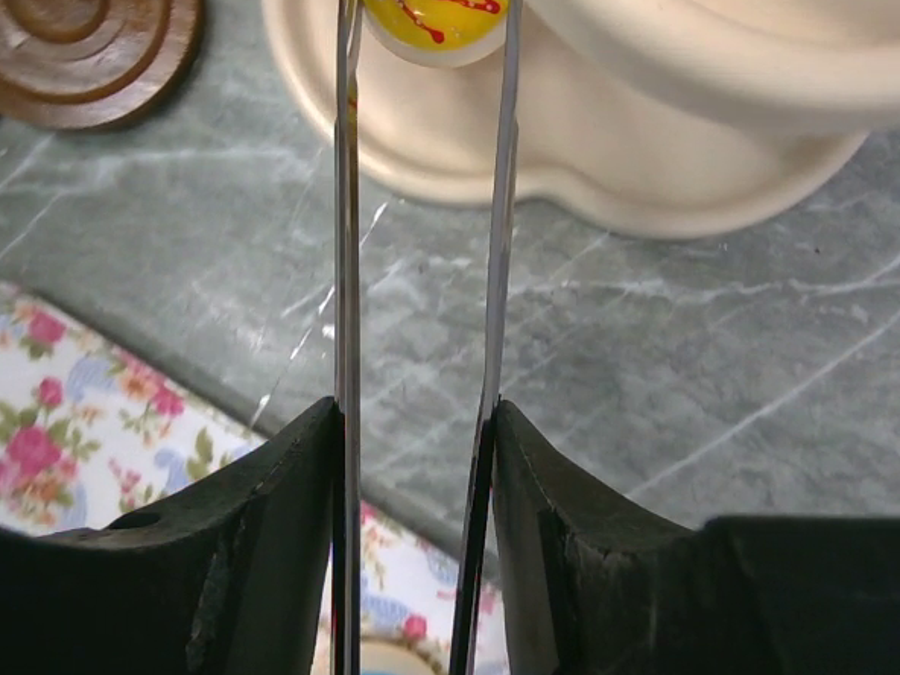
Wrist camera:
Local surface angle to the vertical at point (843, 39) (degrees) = 58
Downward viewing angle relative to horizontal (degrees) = 81
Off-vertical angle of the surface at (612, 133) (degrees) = 85
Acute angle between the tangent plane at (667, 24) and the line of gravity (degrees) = 84
